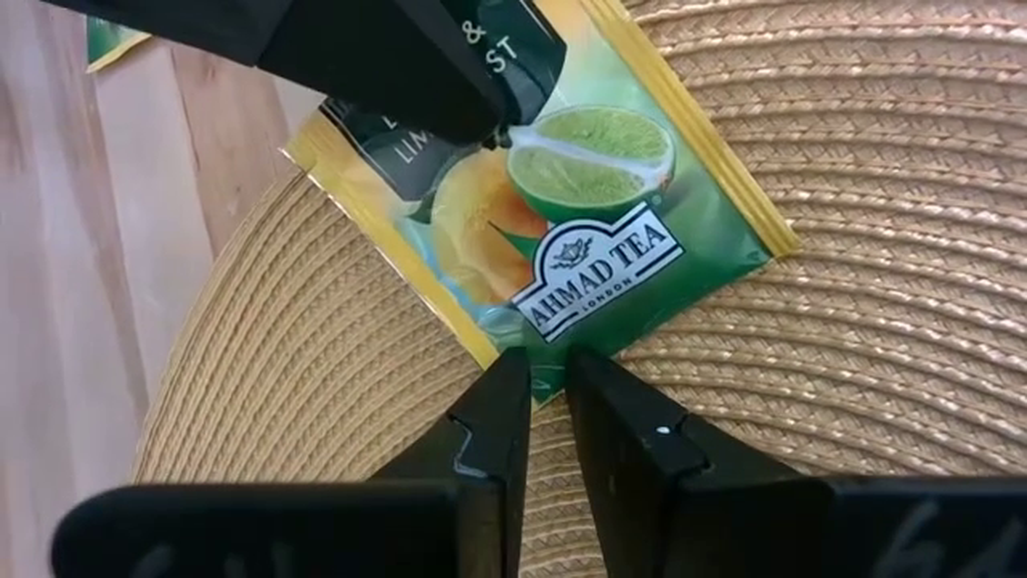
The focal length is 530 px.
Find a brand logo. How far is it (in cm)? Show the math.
Position in the image: (597, 257)
Opposite edges: (517, 307), (656, 217)
Apparent size = sqrt((656 - 517)^2 + (307 - 217)^2) = 166 px
Physical size ≈ 2.8 cm
Distance from the camera = focal length * physical size / apparent size = 530 * 2.8 / 166 = 8.9 cm
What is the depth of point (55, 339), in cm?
17.6
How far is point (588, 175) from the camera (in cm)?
8.6
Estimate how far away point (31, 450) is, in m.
0.17
